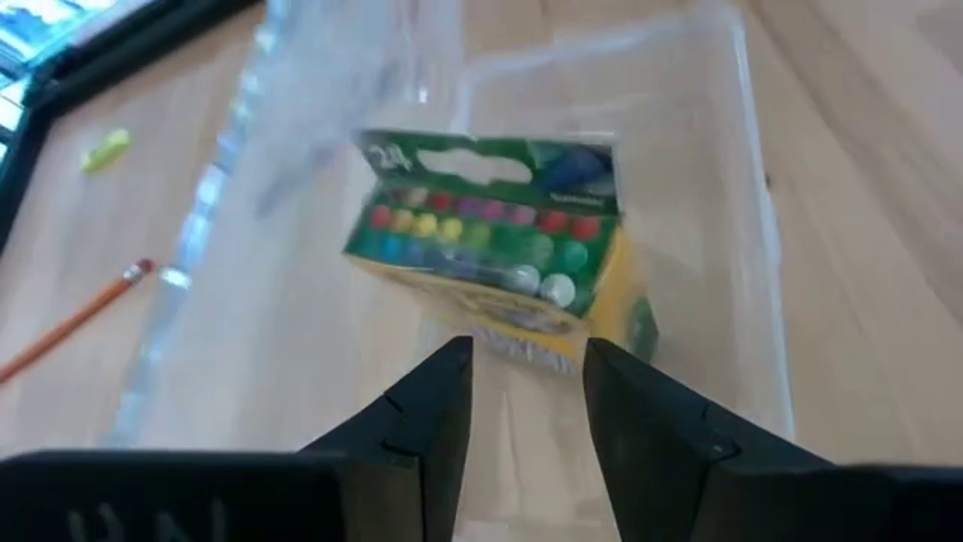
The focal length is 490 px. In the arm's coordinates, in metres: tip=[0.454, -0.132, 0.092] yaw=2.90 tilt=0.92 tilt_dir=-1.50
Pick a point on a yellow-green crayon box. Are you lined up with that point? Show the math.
Yellow-green crayon box: at (500, 279)
Where the gripper would land if it went straight down: (606, 436)
Error right in the picture ≈ -0.003 m
Error up in the picture ≈ 0.016 m
Picture right, in the arm's axes = (cos(yaw), sin(yaw)) = (cos(2.90), sin(2.90)) = (-0.971, 0.239)
Picture up, in the arm's axes = (-sin(yaw), cos(yaw)) = (-0.239, -0.971)
Move = error right × picture right + error up × picture up = -0.003 × (-0.971, 0.239) + 0.016 × (-0.239, -0.971) = (-0.001, -0.016) m
Goal = tip + move = (0.454, -0.132) + (-0.001, -0.016) = (0.453, -0.148) m
Length of the move = √((-0.001)² + (-0.016)²) = 0.016 m
Lined up (within 0.02 m)? 0.016 < 0.02, so yes
